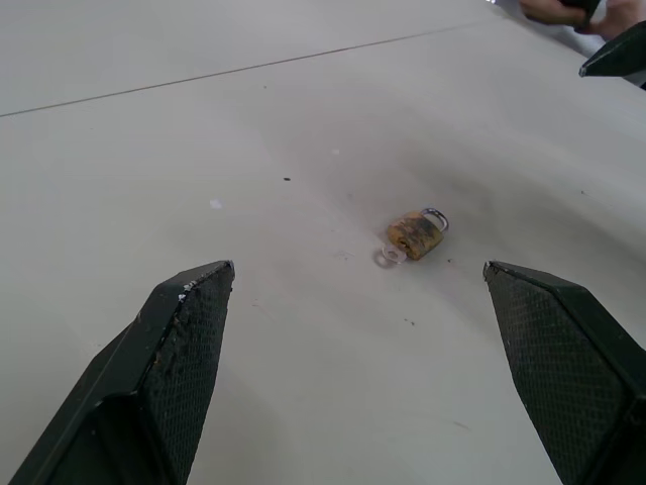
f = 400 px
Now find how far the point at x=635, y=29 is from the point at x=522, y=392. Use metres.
0.242 m
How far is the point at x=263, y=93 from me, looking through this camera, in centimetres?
26.7 cm
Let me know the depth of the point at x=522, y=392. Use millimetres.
82 mm
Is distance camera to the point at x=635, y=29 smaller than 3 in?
No
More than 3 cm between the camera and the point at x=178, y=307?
Yes
